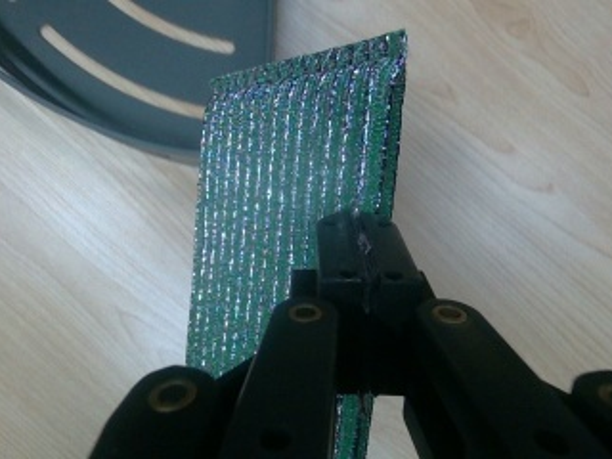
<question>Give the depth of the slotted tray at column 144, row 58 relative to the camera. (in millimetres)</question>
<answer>236mm</answer>
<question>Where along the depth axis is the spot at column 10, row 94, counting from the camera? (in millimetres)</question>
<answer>235mm</answer>
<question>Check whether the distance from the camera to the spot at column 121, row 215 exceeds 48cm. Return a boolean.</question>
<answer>false</answer>
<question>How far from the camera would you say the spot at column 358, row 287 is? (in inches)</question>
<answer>3.2in</answer>
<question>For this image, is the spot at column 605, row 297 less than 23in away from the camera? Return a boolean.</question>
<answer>true</answer>
